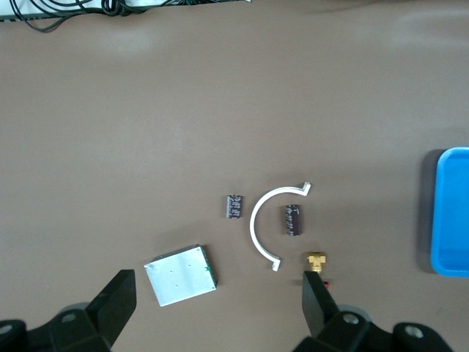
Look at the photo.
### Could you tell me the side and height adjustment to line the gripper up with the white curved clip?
14.7 centimetres to the right; 0.1 centimetres up

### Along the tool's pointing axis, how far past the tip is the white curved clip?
42.4 centimetres

